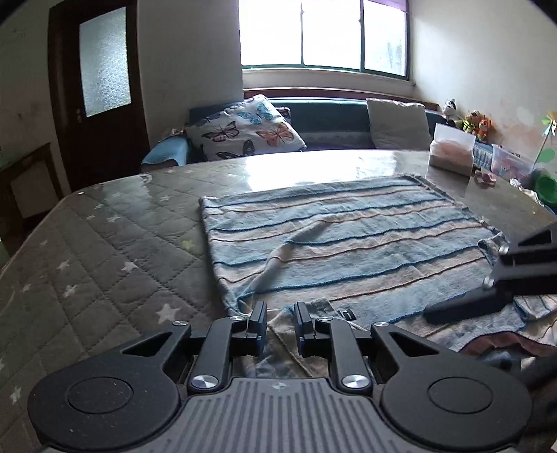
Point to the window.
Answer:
(324,35)

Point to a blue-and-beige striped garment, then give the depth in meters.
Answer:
[348, 244], 0.292 meters

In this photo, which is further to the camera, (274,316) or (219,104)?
(219,104)

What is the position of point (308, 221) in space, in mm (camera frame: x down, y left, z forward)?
(-30, -35, 338)

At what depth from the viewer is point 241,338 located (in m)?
0.10

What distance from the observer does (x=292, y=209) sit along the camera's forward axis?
1.191 feet

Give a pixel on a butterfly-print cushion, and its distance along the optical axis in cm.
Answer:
(244, 132), 144.3 cm

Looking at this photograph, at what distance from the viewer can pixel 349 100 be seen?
1.89 meters

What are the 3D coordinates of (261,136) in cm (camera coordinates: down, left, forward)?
(-65.0, 11.9, 146.2)

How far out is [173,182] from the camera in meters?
0.47

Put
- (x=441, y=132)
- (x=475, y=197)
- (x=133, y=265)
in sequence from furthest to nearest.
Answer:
(x=441, y=132) → (x=475, y=197) → (x=133, y=265)

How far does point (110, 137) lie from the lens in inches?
68.39

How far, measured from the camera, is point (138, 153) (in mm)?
1851

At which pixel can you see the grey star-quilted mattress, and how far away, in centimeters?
(104,251), 29.1 centimeters

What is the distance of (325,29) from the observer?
206.9cm

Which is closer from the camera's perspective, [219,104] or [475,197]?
[475,197]

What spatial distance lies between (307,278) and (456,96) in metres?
2.86

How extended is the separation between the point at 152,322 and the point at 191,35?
206.2cm

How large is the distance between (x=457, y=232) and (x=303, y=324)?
1.030 feet

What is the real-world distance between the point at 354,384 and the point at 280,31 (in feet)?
9.83

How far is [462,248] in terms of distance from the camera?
0.901ft

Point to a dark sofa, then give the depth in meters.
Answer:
[331, 118], 1.813 meters
